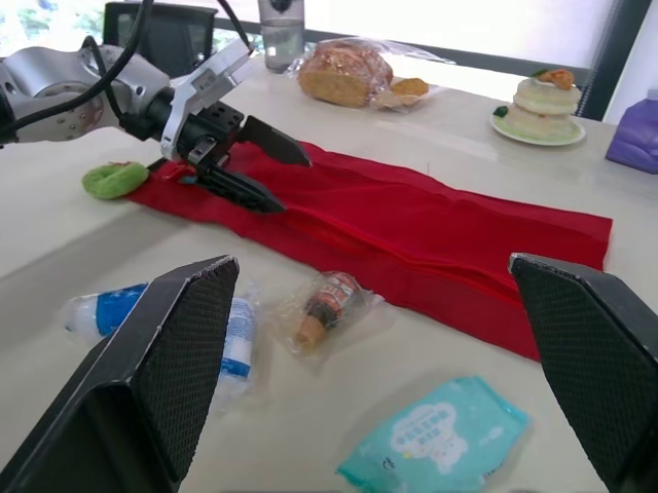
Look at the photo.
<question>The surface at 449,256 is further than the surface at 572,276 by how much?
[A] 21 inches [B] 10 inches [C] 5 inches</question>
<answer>[B] 10 inches</answer>
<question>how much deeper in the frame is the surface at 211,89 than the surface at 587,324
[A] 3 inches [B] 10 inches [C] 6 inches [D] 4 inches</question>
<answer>[B] 10 inches</answer>
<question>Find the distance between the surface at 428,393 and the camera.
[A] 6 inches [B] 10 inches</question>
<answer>[B] 10 inches</answer>
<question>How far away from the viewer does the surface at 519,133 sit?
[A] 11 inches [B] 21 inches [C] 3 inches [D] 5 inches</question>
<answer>[B] 21 inches</answer>
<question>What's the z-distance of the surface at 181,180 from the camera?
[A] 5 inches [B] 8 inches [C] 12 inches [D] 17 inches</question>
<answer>[D] 17 inches</answer>
